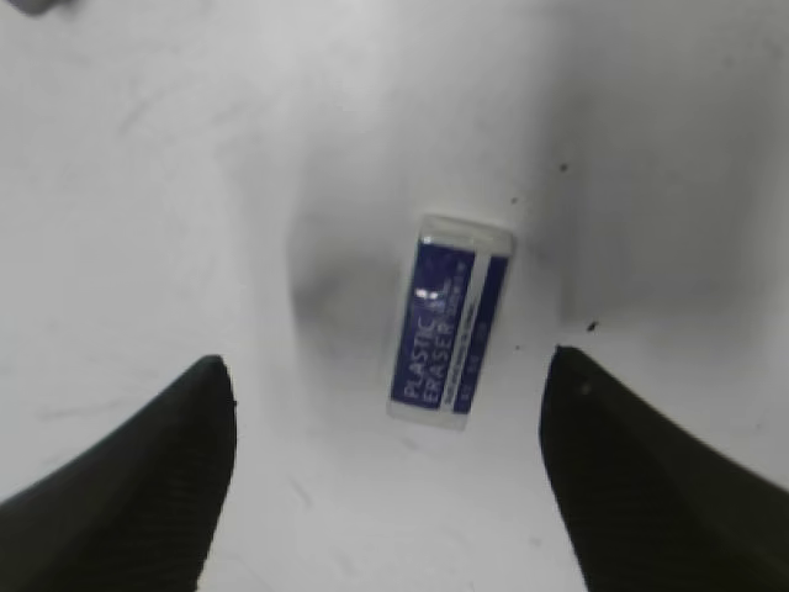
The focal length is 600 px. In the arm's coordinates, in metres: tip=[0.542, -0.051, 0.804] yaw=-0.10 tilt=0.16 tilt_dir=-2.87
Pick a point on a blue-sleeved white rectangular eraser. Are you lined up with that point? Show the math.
Blue-sleeved white rectangular eraser: pixel (464, 255)
Going straight down, the gripper lands at: (400, 354)
Gap right in the picture ≈ 0.013 m
Gap up in the picture ≈ 0.024 m
Picture right, in the arm's axes = (cos(yaw), sin(yaw)) = (cos(-0.10), sin(-0.10)) = (0.995, -0.100)
Picture up, in the arm's axes = (-sin(yaw), cos(yaw)) = (0.100, 0.995)
Move = gap right · picture right + gap up · picture up = 0.013 · (0.995, -0.100) + 0.024 · (0.100, 0.995) = (0.015, 0.023) m
New position = tip + move = (0.542, -0.051) + (0.015, 0.023) = (0.557, -0.028) m
Length of the move = √(0.015² + 0.023²) = 0.027 m
Lined up (within 0.02 m)? 0.027 ≥ 0.02, so no
